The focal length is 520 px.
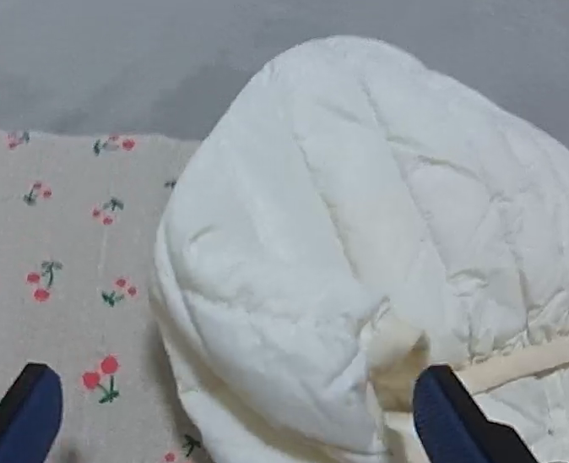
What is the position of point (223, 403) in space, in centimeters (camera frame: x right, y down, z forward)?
(-1.6, 4.5, 13.0)

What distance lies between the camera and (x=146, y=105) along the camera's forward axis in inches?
9.45

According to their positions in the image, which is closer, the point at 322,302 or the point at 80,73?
the point at 322,302

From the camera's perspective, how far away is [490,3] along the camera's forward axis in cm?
40.0

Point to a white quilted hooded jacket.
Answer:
(392,243)

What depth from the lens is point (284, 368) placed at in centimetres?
11.5

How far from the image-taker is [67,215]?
0.633ft

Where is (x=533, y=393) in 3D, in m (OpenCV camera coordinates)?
(0.081, 0.051, 0.149)

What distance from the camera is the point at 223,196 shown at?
135 mm

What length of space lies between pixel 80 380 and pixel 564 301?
6.44 inches

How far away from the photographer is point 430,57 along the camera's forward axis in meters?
0.32

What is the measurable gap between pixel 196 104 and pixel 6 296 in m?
0.13

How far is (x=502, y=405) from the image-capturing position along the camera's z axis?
0.471 feet

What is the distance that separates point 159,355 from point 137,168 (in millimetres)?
84

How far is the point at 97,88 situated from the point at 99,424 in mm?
166

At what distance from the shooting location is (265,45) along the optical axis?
28.8 cm

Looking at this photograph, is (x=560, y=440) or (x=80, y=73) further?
(x=80, y=73)
